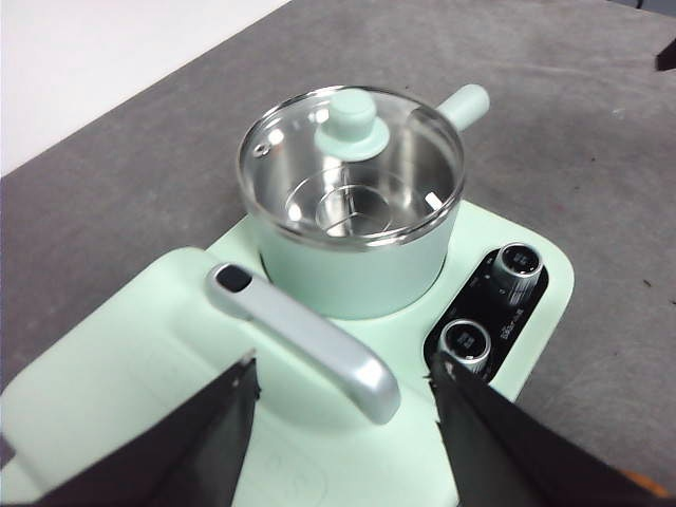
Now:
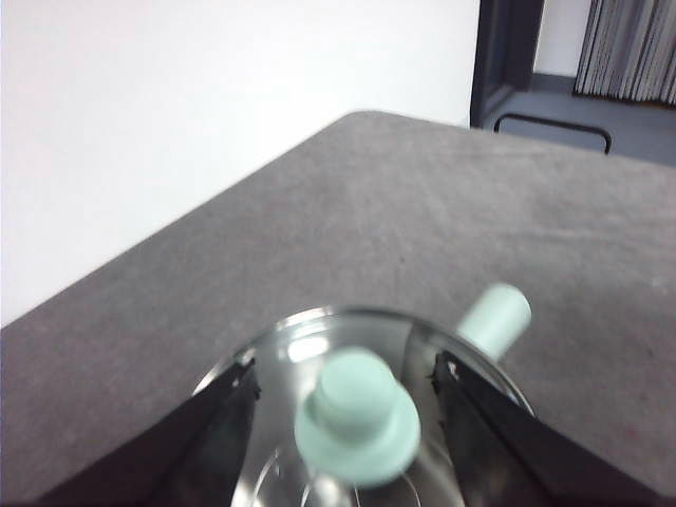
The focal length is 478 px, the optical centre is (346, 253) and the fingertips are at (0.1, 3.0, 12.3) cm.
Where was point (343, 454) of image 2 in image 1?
[342, 145]
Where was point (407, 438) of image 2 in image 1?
[380, 142]
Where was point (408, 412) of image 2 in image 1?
[382, 130]
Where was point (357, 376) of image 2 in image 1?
[354, 101]
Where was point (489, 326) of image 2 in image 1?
[457, 108]
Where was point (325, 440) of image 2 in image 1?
[332, 140]
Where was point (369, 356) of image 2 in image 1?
[364, 92]
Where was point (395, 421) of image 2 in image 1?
[374, 132]
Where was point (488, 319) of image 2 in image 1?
[457, 104]
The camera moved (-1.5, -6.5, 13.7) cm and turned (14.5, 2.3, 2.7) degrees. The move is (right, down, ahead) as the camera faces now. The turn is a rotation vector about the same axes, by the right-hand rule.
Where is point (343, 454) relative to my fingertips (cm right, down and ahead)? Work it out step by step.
Match in image 1: (342, 145)
Lens distortion: small
Corrected for the turn = (342, 145) rotated by (-14.5, -2.3, -2.7) degrees = (321, 268)
Parallax in y = 268 - 454 = -186 px
Pixels from centre = 268 - 253 = 15 px
Depth = (focal length × move down - pixels from centre × move ahead) / parallax = (478 × (-6.5) - 15 × 13.7) / (-186) = (-3107 - 205.5) / (-186) = -3312.5 / (-186) = 17.8 cm
Right of the camera = (x - centre x) × depth / focal length = (343 - 346) × 17.8 / 478 = -0.1 cm
Down from the camera = (y - centre y) × depth / focal length = (454 - 253) × 17.8 / 478 = 7.5 cm
From the fingertips = (right, down, depth) - fingertips = (-0.1, 7.5, 17.8) - (0.1, 3.0, 12.3) = (-0.2, 4.5, 5.5) cm
If I closed now, would that point be between the fingertips? no
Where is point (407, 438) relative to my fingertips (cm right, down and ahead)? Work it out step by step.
Match in image 1: (380, 142)
Lens distortion: small
Corrected for the turn = (380, 142) rotated by (-14.5, -2.3, -2.7) degrees = (358, 264)
Parallax in y = 264 - 438 = -174 px
Pixels from centre = 264 - 253 = 11 px
Depth = (focal length × move down - pixels from centre × move ahead) / parallax = (478 × (-6.5) - 11 × 13.7) / (-174) = (-3107 - 150.7) / (-174) = -3257.7 / (-174) = 18.7 cm
Right of the camera = (x - centre x) × depth / focal length = (407 - 346) × 18.7 / 478 = 2.4 cm
Down from the camera = (y - centre y) × depth / focal length = (438 - 253) × 18.7 / 478 = 7.2 cm
From the fingertips = (right, down, depth) - fingertips = (2.4, 7.2, 18.7) - (0.1, 3.0, 12.3) = (2.3, 4.2, 6.4) cm
If I closed now, would that point be between the fingertips? no
